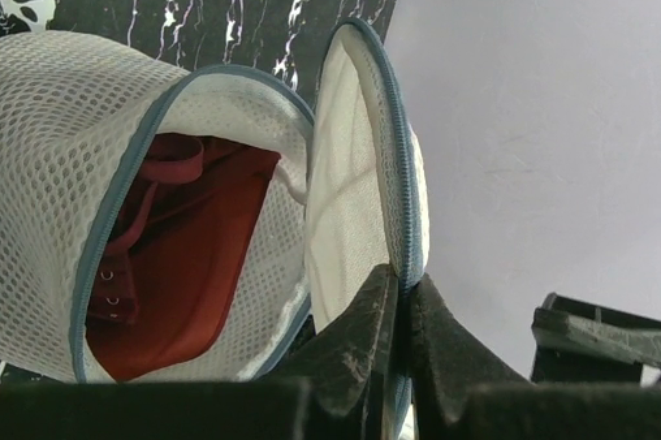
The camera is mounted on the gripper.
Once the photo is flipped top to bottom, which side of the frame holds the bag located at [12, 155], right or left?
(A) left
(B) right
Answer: A
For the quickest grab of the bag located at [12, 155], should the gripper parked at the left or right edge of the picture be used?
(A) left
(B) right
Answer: A
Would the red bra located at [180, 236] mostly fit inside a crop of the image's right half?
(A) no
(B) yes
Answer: A
